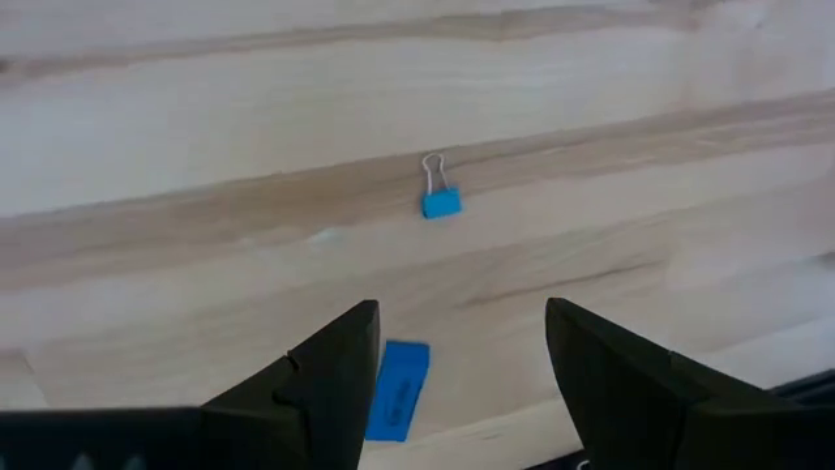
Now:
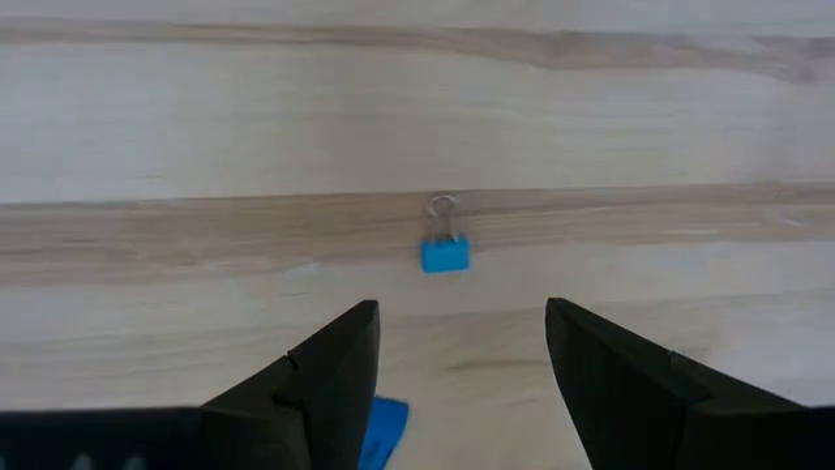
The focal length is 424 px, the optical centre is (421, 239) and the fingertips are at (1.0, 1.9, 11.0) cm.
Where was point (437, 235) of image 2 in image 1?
[432, 186]
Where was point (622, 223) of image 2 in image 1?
[577, 160]
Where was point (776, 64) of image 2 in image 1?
[668, 19]
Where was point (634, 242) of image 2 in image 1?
[589, 174]
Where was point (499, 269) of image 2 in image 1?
[487, 209]
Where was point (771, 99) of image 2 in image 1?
[670, 47]
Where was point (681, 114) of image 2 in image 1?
[605, 65]
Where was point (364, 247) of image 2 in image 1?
[374, 205]
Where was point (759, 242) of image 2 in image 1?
[684, 162]
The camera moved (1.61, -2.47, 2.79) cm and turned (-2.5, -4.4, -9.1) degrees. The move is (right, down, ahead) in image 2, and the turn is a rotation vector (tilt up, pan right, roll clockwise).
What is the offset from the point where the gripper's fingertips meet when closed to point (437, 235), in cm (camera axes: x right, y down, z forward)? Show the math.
Match in image 1: (432, 186)
Lens distortion: small
With the camera's turn undone = (432, 186) rotated by (2.5, 4.4, 9.1) degrees = (475, 172)
Parallax in y = 172 − 235 = -63 px
Pixels from centre = 172 − 239 = -67 px
Depth = (focal length × move down − pixels from centre × move ahead) / parallax = (424 × (-2.47) − (-67) × 2.79) / (-63) = (-1047.28 − (-186.93)) / (-63) = -860.35 / (-63) = 13.7 cm
Right of the camera = (x − centre x) × depth / focal length = (437 − 421) × 13.7 / 424 = 0.5 cm
Down from the camera = (y − centre y) × depth / focal length = (235 − 239) × 13.7 / 424 = -0.1 cm
Offset = (right, down, depth) − fingertips = (0.5, -0.1, 13.7) − (1.0, 1.9, 11.0) = (-0.5, -2.0, 2.7) cm
If I closed now, would that point be between the fingertips? no
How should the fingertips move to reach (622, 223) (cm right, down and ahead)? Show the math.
Match in image 1: (577, 160)
Lens distortion: small
With the camera's turn undone = (577, 160) rotated by (2.5, 4.4, 9.1) degrees = (629, 167)
Parallax in y = 167 − 223 = -56 px
Pixels from centre = 167 − 239 = -72 px
Depth = (focal length × move down − pixels from centre × move ahead) / parallax = (424 × (-2.47) − (-72) × 2.79) / (-56) = (-1047.28 − (-200.88)) / (-56) = -846.4 / (-56) = 15.1 cm
Right of the camera = (x − centre x) × depth / focal length = (622 − 421) × 15.1 / 424 = 7.2 cm
Down from the camera = (y − centre y) × depth / focal length = (223 − 239) × 15.1 / 424 = -0.6 cm
Offset = (right, down, depth) − fingertips = (7.2, -0.6, 15.1) − (1.0, 1.9, 11.0) = (6.2, -2.5, 4.1) cm
If I closed now, would that point be between the fingertips? no
